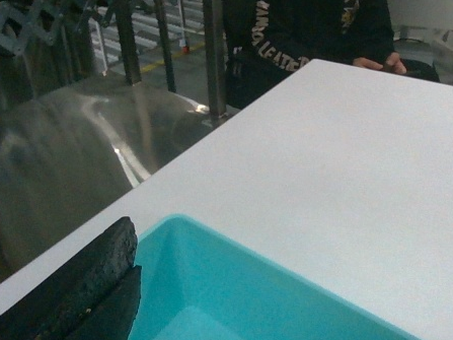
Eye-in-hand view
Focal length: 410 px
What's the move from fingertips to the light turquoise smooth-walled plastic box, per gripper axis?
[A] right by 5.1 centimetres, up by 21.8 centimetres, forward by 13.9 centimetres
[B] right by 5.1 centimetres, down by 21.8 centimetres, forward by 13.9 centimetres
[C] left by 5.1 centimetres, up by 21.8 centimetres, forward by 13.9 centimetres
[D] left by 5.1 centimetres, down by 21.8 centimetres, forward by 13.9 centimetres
D
